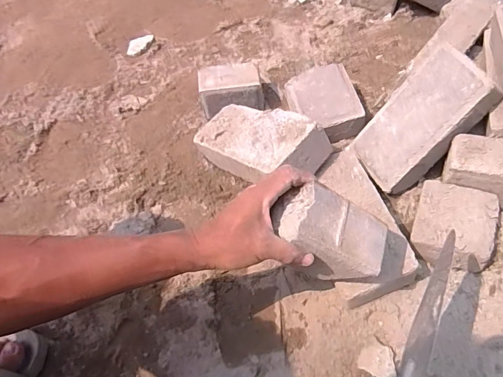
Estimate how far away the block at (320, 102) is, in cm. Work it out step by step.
Edge pixels: (307, 69), (342, 140)
Actual size: about 13.5 cm
Size in pixels = sqrt((342 - 307)^2 + (140 - 69)^2) = 79 px
Focal length: about 410 px
Distance from the camera = focal length * actual size / size in pixels = 410 * 13.5 / 79 = 70.1 cm
